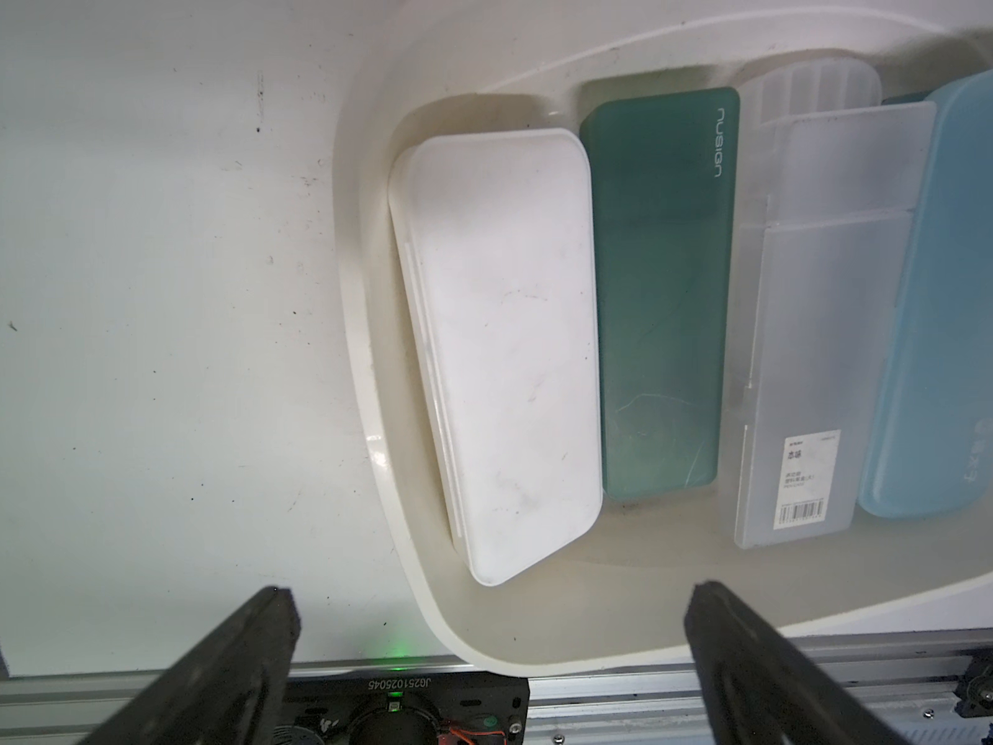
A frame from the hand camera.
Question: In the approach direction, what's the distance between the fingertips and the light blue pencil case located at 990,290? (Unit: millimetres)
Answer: 140

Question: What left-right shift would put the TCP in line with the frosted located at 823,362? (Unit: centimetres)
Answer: 16.8 to the right

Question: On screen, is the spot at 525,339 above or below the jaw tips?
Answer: above

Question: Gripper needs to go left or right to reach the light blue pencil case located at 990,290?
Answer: right

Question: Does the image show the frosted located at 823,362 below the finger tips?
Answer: no

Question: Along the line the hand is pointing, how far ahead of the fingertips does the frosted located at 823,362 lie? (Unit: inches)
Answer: 5.1

